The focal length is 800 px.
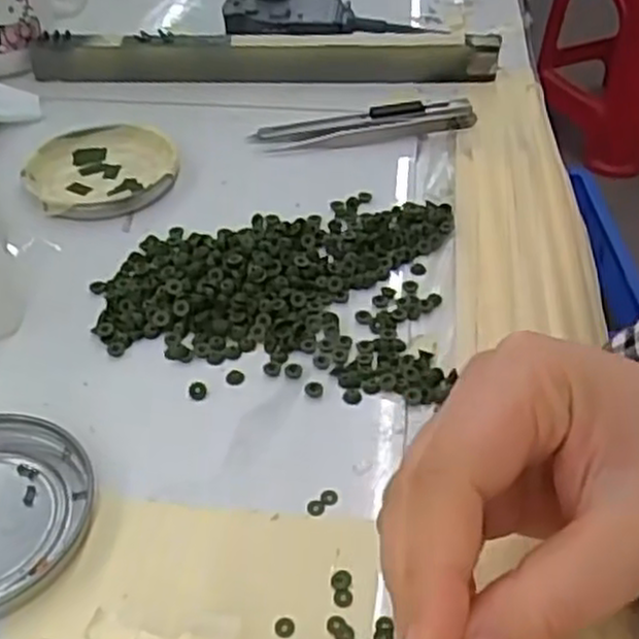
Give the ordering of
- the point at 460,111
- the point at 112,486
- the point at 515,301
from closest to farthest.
1. the point at 112,486
2. the point at 515,301
3. the point at 460,111

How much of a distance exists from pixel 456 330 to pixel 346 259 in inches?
2.51

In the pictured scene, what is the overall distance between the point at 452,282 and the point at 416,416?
0.266ft

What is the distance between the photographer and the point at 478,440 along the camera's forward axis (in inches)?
7.37

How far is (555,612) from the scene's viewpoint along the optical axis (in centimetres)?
18.0

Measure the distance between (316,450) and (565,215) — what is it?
0.617ft

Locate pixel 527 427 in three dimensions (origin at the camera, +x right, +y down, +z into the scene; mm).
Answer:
(49, 26, 190)

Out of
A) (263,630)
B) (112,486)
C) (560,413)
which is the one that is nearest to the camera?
(560,413)

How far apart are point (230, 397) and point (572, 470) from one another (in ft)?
0.509

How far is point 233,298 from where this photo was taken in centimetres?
34.5

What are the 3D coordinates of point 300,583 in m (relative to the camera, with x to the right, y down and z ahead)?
(-0.006, 0.084, 0.258)

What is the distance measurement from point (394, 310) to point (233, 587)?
0.142m

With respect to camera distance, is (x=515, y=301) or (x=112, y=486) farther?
(x=515, y=301)

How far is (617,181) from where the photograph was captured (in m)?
1.822

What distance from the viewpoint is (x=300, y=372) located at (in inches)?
12.82

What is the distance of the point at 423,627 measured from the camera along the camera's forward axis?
17.2cm

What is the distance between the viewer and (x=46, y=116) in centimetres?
49.0

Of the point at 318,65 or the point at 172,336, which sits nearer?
the point at 172,336

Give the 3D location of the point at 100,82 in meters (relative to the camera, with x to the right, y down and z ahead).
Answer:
(-0.141, -0.153, 0.518)

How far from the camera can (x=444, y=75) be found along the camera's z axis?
0.513 metres

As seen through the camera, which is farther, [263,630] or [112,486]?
[112,486]

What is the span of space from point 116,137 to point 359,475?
0.267 meters

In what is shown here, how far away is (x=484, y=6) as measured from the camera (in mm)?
617
